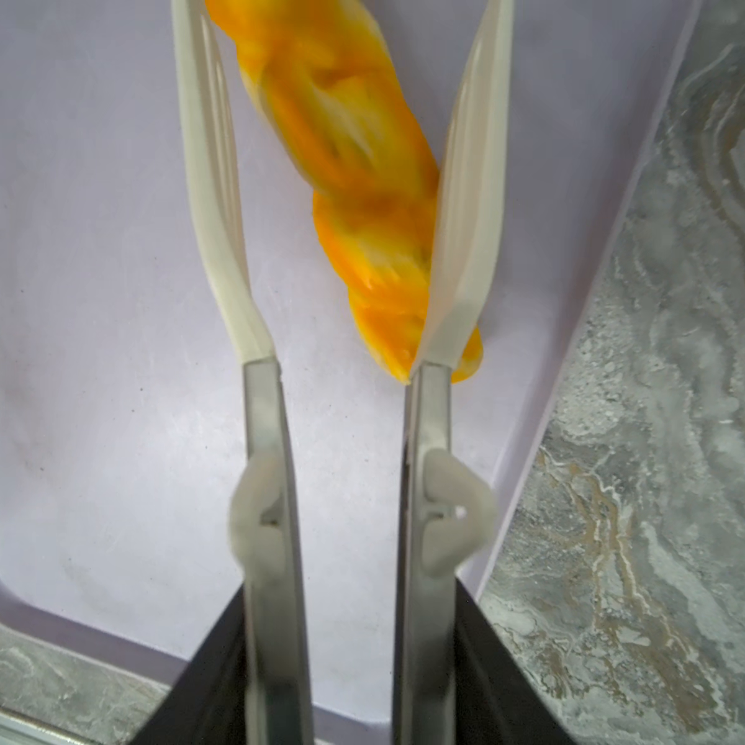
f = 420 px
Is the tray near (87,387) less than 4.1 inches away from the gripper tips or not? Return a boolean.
false
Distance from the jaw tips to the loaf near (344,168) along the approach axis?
about 86 millimetres
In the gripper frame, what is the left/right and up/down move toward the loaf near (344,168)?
left by 9 millimetres; up by 80 millimetres
